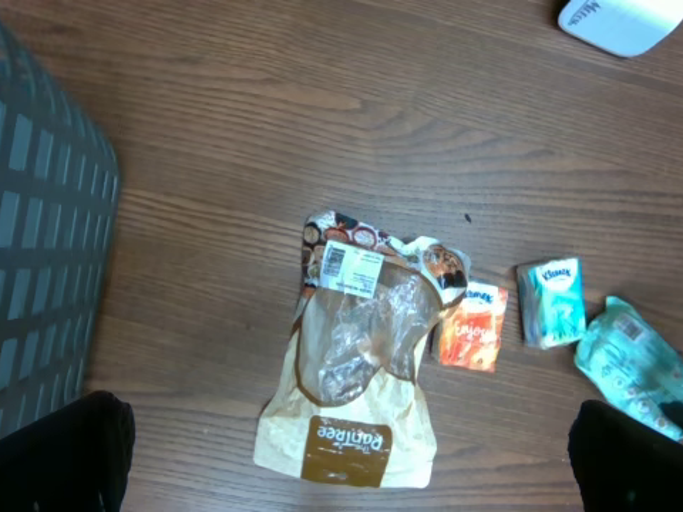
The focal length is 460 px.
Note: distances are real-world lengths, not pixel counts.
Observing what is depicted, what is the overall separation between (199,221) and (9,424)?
0.653 ft

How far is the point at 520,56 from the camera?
0.424m

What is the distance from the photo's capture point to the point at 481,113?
0.419m

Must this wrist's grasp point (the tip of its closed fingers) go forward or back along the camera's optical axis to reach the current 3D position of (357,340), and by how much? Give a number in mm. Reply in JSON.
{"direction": "forward", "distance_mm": 277}

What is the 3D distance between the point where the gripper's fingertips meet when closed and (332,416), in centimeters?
29.4

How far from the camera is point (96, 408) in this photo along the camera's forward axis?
0.087 meters

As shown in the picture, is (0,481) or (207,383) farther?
(207,383)

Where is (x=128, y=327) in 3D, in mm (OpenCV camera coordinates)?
(-180, 61, 392)

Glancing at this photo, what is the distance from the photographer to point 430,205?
41.4 cm

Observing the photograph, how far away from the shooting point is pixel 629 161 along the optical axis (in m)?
0.431

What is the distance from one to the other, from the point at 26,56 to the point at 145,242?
0.191 meters

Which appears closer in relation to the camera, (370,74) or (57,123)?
(57,123)

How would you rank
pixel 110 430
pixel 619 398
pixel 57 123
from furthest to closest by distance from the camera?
pixel 619 398 > pixel 57 123 > pixel 110 430

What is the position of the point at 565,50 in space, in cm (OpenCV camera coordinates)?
(21.0, -19.3, 42.7)

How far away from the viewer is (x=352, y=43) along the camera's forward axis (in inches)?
16.18

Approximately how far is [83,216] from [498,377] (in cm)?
36.3

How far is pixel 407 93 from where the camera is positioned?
0.414m

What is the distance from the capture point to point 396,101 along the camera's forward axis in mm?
413

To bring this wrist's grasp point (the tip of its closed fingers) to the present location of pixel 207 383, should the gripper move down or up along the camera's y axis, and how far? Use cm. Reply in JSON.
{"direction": "down", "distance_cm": 7.5}

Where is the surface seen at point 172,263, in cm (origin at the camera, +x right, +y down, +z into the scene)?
(-14.3, 0.7, 39.6)

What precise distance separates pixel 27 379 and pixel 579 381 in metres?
0.436

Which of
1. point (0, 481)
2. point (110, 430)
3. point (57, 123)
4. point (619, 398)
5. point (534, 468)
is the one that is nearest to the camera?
point (0, 481)

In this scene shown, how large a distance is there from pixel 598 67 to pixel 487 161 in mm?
143

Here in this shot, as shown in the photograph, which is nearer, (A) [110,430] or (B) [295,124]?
(A) [110,430]

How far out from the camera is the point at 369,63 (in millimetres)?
412

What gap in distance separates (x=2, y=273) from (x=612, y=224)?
467mm

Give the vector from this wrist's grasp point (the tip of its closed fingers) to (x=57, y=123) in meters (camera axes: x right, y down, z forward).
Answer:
(-0.154, -0.106, 0.155)
